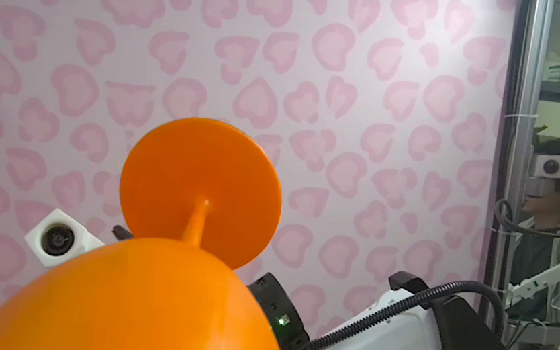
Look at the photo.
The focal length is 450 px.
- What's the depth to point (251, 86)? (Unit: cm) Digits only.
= 76.4
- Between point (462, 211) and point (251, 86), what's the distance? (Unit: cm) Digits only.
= 42.1
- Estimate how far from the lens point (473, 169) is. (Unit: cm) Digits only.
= 78.9
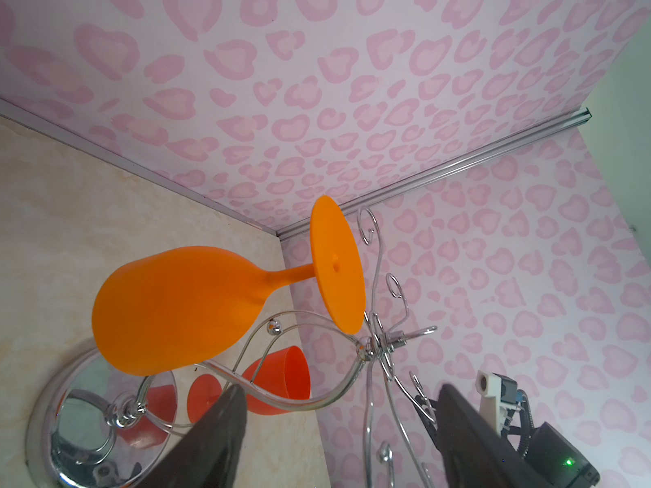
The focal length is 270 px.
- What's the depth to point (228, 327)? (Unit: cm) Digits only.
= 17.9
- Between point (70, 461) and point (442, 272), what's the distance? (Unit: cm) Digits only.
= 79.5
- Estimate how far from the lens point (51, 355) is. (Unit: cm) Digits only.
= 29.3
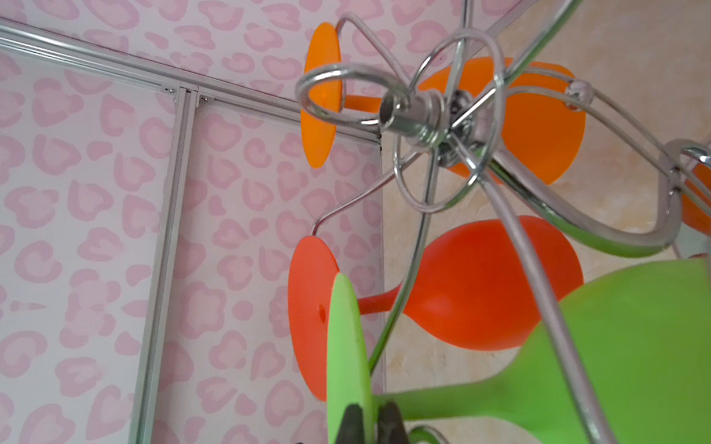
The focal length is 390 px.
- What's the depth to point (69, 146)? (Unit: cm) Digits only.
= 63.9
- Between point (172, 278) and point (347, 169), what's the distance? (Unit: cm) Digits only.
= 40.5
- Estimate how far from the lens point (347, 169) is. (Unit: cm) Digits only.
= 87.2
